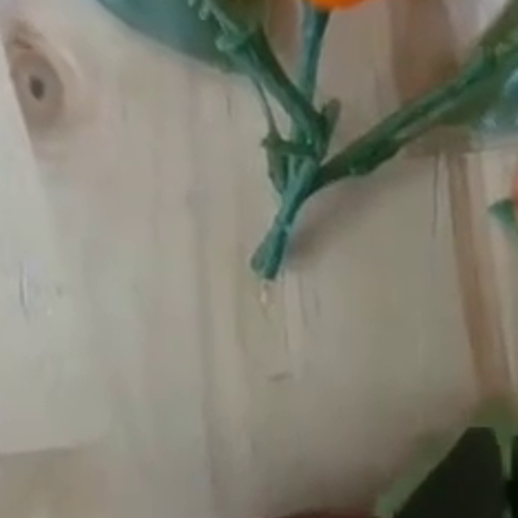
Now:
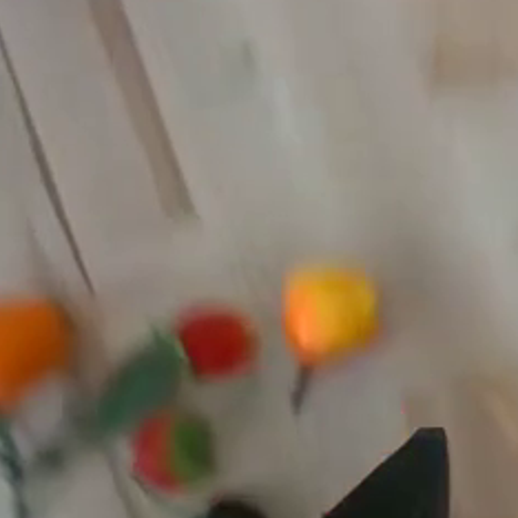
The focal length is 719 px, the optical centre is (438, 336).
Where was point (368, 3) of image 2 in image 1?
out of view
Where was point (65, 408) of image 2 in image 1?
[394, 52]
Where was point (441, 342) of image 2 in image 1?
out of view
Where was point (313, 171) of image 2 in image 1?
out of view
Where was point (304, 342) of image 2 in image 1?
out of view
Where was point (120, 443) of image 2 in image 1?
[493, 150]
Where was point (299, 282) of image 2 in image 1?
out of view
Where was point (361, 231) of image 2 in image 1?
out of view
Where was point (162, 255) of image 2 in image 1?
out of view
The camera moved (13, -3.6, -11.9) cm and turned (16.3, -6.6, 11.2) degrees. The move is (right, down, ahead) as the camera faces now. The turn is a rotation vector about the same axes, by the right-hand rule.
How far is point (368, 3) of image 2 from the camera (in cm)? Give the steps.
Match in image 1: out of view, so can't triangulate
Estimated depth ~ 23.7 cm
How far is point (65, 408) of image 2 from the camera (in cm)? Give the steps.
Match in image 1: (394, 52)
Lens distortion: small
Corrected for the turn = (394, 52) rotated by (-16.3, 6.6, -11.2) degrees = (446, 274)
Parallax in x = 446 - 65 = 381 px
Pixels from centre = 446 - 438 = 8 px
Depth = (focal length * move right - pixels from centre * move ahead) / parallax = (719 * 13 - 8 * (-11.9)) / 381 = (9347 - (-95.2)) / 381 = 9442.2 / 381 = 24.8 cm
